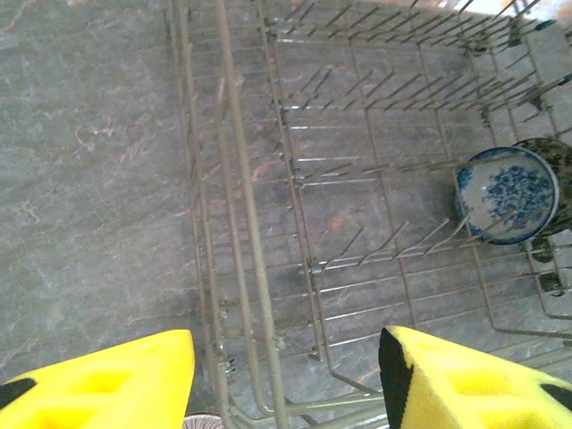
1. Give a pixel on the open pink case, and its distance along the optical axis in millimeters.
can't see any open pink case
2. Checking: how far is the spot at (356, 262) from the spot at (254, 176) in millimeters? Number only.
159
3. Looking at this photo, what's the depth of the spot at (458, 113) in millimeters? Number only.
532
